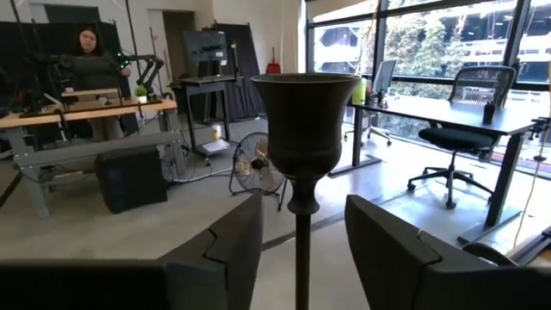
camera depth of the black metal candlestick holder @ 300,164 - 110 mm
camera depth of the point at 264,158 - 2434 mm
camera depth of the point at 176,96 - 3345 mm
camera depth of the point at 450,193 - 2405 mm
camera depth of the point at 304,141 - 108 mm
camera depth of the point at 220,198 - 2538 mm
